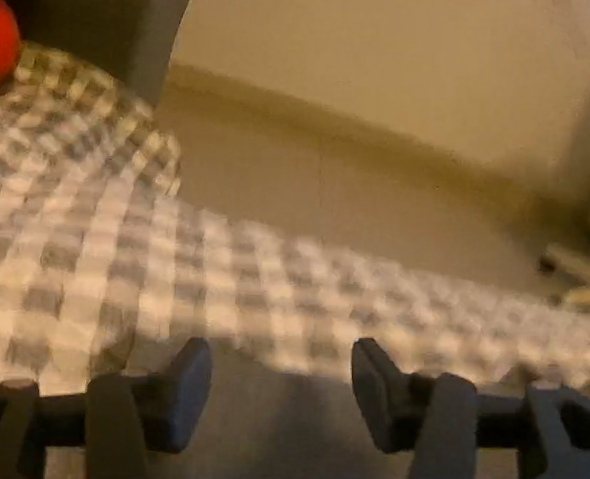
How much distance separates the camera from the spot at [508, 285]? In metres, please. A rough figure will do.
1.29m.

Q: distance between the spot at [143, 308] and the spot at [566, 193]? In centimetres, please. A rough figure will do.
216cm.

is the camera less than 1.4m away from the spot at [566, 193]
Nope.

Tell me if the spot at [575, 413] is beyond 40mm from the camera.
Yep.

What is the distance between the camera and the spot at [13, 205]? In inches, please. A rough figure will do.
9in.

